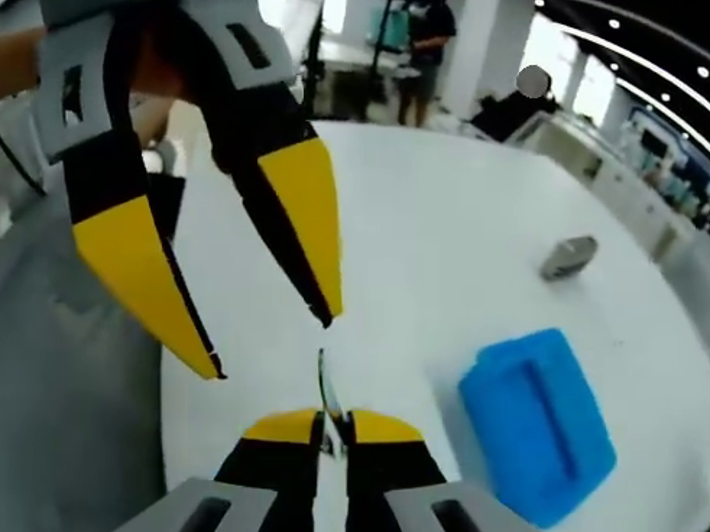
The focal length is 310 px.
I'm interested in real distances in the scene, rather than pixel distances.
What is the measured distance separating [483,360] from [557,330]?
109 millimetres

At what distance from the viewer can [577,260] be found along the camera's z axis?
15.34 inches

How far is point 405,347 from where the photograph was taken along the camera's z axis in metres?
0.29

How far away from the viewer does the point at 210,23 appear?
65 mm

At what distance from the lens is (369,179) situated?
497 millimetres

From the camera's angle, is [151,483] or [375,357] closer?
[151,483]

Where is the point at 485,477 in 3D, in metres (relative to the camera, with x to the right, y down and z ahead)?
(0.117, 0.183, 0.203)

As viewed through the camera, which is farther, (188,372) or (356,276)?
(356,276)

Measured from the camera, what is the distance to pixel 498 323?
330 millimetres

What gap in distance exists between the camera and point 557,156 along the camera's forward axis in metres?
2.68

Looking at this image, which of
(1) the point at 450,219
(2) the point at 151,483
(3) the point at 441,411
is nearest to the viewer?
(2) the point at 151,483

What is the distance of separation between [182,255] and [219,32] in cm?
29.3

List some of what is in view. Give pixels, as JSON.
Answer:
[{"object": "tweezers", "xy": [324, 389]}]

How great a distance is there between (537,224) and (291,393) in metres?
0.53

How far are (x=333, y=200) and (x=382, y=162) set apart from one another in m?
0.51

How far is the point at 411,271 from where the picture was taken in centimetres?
36.1

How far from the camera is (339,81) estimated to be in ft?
7.63

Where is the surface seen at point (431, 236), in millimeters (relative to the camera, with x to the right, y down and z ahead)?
(107, -41, 419)
